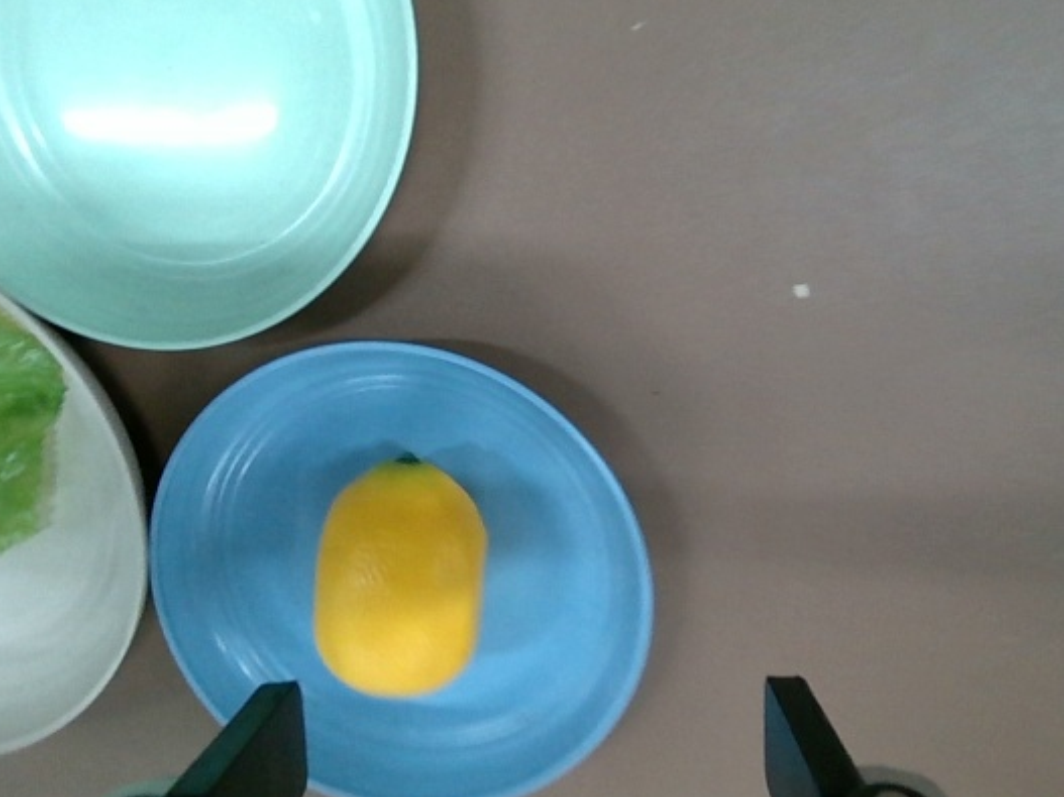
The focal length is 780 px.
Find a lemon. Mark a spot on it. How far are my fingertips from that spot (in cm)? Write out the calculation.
Where the fingertips would meet: pixel (535, 692), depth ≈ 16.4 cm
Lemon: pixel (404, 535), depth ≈ 26.5 cm
Ahead = object depth − fingertip depth = 26.5 − 16.4 = 10.1 cm
Right of the fingertips ≈ -5.1 cm
Down from the fingertips ≈ -1.7 cm
Distance = √(ahead² + right² + down²) = √(10.1² + (-5.1)² + (-1.7)²) = 11.4 cm
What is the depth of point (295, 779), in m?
0.145
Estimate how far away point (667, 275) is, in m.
0.284
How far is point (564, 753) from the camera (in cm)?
31.4
